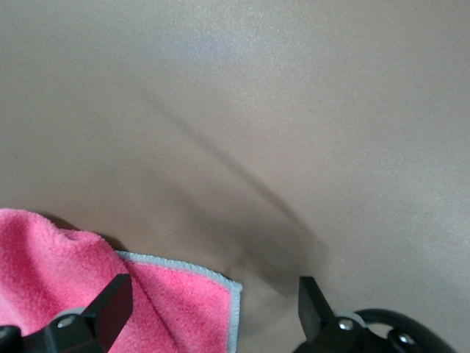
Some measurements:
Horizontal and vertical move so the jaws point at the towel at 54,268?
Left by 0.091 metres and up by 0.010 metres.
